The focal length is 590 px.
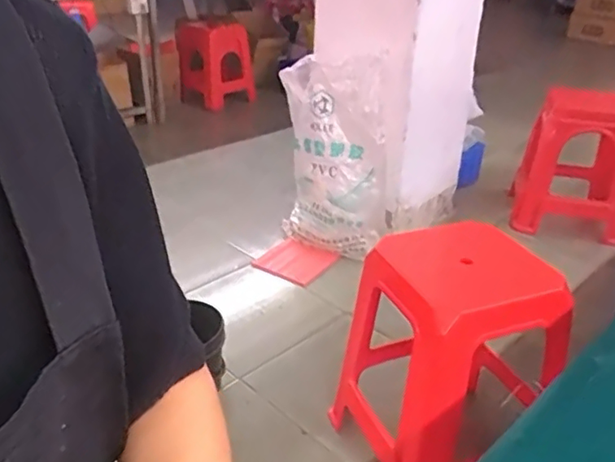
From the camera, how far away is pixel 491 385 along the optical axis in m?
1.426

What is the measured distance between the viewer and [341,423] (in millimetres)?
1271

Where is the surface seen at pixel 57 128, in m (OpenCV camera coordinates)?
(-0.097, -0.039, 0.227)

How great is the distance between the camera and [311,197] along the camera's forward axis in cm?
190.3

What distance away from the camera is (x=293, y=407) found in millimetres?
1378

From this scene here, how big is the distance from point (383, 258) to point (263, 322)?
2.383 feet

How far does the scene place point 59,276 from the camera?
0.230m

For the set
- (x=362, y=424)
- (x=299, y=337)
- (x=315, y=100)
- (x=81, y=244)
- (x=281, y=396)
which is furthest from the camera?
(x=315, y=100)

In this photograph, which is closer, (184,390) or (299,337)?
(184,390)

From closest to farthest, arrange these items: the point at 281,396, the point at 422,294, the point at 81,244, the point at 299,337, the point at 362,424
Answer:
the point at 81,244
the point at 422,294
the point at 362,424
the point at 281,396
the point at 299,337

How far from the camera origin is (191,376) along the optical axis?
1.237 feet

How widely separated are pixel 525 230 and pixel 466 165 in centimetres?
43.3

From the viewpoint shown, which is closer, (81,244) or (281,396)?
(81,244)

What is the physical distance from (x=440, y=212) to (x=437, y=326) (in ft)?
3.905

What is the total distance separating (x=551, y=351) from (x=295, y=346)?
29.17 inches

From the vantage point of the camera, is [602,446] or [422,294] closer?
[602,446]

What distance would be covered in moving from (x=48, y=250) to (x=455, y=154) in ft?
6.312

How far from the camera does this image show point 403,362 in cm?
124.7

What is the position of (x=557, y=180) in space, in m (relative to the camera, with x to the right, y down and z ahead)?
(0.932, -0.186, 2.190)

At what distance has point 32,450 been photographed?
0.713ft

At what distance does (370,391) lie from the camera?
1278 mm

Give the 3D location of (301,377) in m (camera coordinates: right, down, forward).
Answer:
(-0.015, 0.366, 1.464)

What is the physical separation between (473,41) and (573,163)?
760 millimetres
